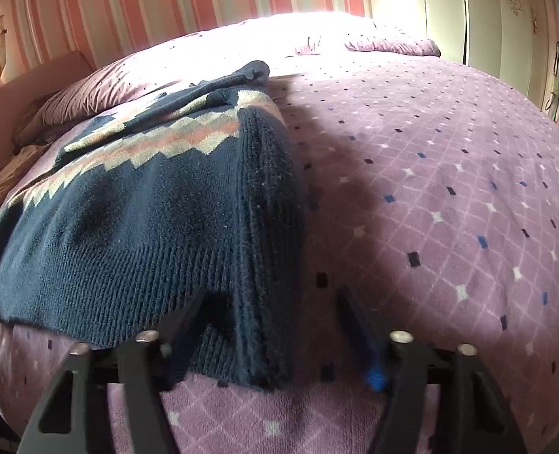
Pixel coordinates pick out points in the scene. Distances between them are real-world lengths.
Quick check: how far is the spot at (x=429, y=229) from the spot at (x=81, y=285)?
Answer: 23.3 centimeters.
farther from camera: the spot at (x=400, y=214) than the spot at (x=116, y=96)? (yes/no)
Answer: No.
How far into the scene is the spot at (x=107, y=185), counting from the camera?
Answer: 20.3 centimeters.
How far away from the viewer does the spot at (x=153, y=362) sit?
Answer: 6.1 centimeters.
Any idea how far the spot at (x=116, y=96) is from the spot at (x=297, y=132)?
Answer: 87.6 centimeters.
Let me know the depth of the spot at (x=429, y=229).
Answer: 12.7 centimeters.
